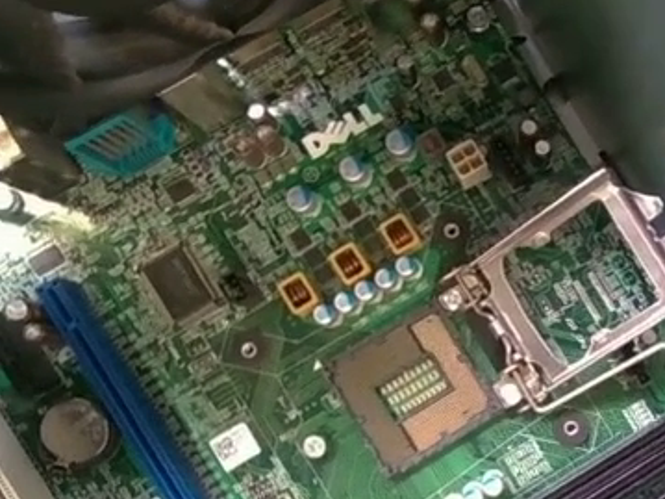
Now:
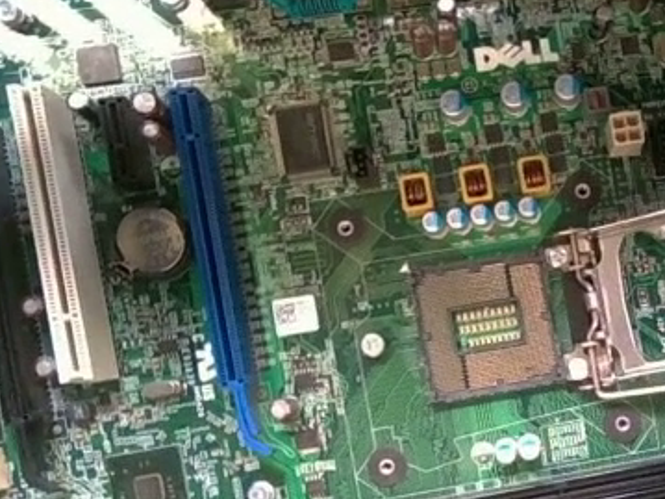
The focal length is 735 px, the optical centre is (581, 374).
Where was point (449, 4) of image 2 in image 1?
[258, 110]
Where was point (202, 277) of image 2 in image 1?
[134, 446]
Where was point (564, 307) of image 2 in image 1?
[476, 342]
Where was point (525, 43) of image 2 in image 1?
[346, 116]
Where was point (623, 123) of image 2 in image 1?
[461, 155]
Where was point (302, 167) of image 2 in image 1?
[188, 310]
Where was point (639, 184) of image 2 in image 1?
[502, 203]
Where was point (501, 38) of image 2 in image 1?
[322, 119]
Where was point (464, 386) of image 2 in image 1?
[412, 451]
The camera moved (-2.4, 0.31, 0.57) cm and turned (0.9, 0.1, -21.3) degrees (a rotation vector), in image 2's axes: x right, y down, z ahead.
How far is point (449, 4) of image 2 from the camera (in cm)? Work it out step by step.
Match in image 1: (258, 110)
Lens distortion: small
With the camera's turn undone = (258, 110) rotated by (-0.9, -0.1, 21.3) degrees = (374, 24)
Disparity in x = 374 - 449 = -75 px
Pixels from centre = 374 - 581 = -207 px
Depth = (focal length * move right - pixels from centre * move ahead) / disparity = (735 * (-2.4) - (-207) * 0.57) / (-75) = (-1764 - (-117.99)) / (-75) = -1646.01 / (-75) = 21.9 cm
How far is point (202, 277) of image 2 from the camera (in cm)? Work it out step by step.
Match in image 1: (134, 446)
Lens distortion: small
With the camera's turn undone = (134, 446) rotated by (-0.9, -0.1, 21.3) degrees = (135, 290)
Disparity in x = 135 - 202 = -67 px
Pixels from centre = 135 - 581 = -446 px
Depth = (focal length * move right - pixels from centre * move ahead) / disparity = (735 * (-2.4) - (-446) * 0.57) / (-67) = (-1764 - (-254.22)) / (-67) = -1509.78 / (-67) = 22.5 cm
